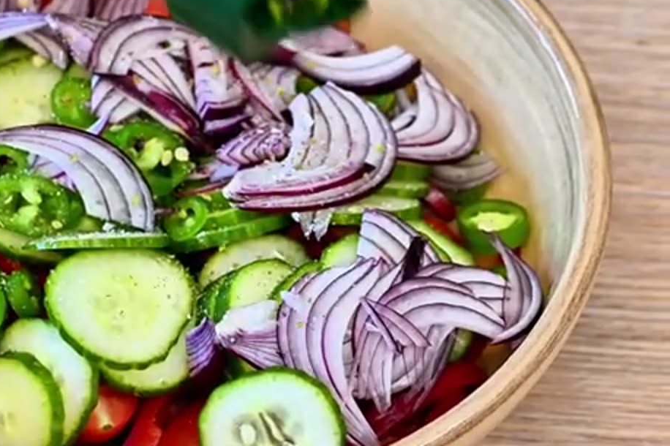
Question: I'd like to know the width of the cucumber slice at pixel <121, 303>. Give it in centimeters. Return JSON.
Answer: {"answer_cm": 4.3}

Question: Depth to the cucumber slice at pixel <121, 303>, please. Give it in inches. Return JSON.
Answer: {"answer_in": 23.0}

